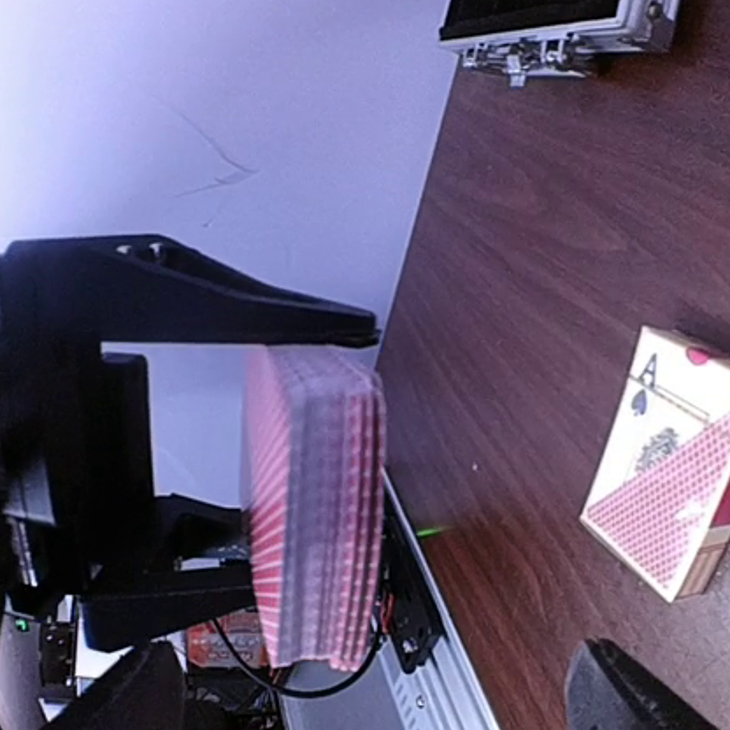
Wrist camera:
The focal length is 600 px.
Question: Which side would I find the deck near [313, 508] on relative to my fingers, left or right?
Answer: left

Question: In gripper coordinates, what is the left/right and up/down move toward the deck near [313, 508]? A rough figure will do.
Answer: 0.01m to the left and 0.02m up

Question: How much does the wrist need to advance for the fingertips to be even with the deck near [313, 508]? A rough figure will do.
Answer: 0.02m

